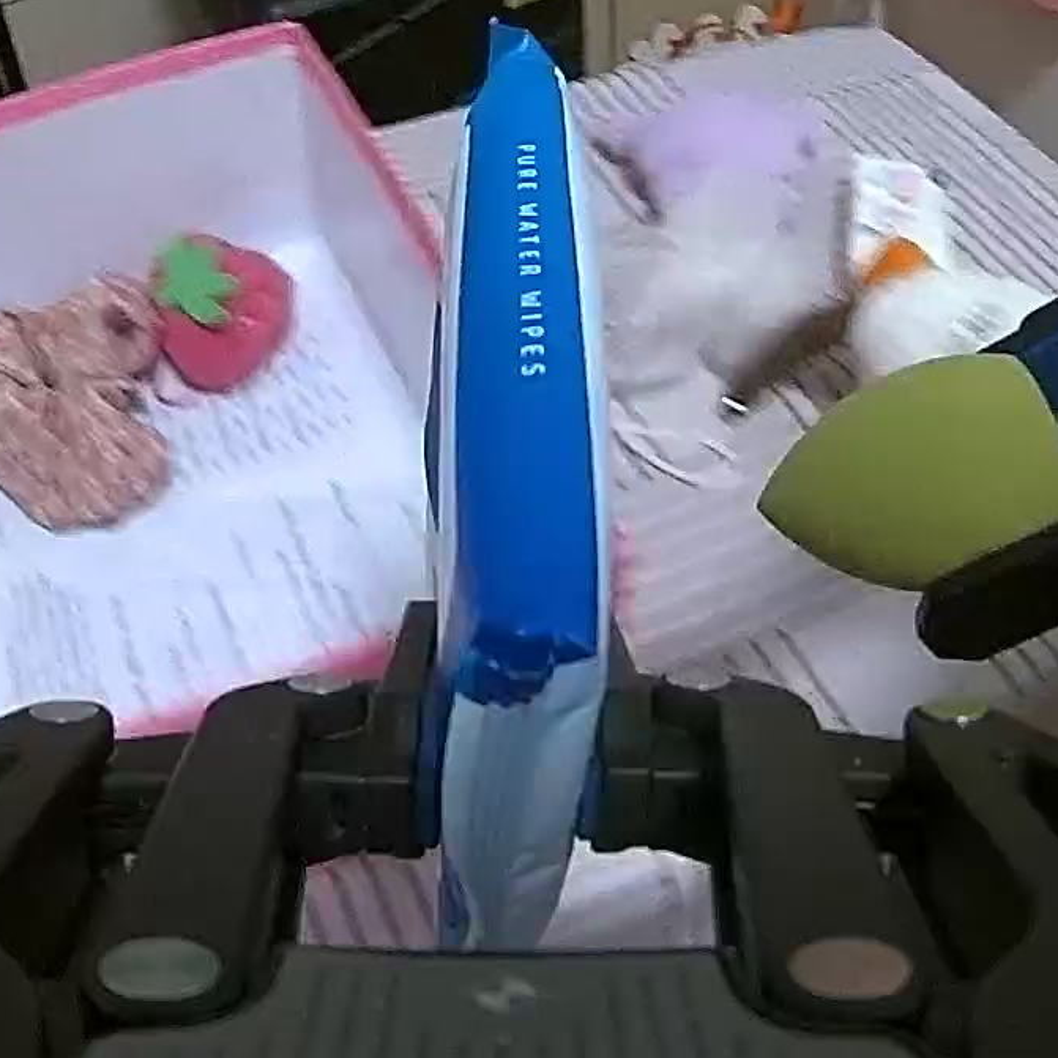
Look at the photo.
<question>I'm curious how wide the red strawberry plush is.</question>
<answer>5.1 cm</answer>
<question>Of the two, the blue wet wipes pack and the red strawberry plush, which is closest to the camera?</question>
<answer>The blue wet wipes pack</answer>
